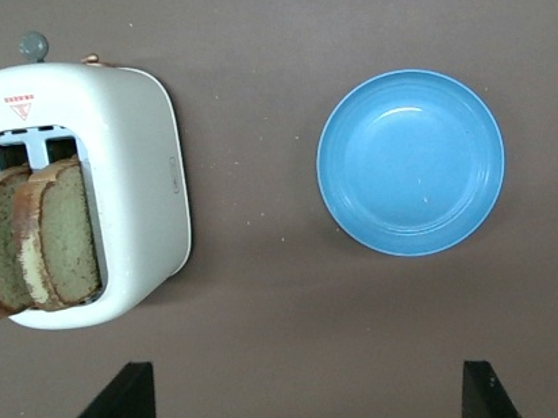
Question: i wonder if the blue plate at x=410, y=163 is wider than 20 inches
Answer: no

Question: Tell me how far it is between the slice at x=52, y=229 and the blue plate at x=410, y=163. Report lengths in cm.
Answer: Just about 34.7 centimetres.

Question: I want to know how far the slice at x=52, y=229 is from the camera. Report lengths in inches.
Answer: Somewhere near 14.8 inches.

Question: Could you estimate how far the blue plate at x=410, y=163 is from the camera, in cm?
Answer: About 57.0 centimetres.

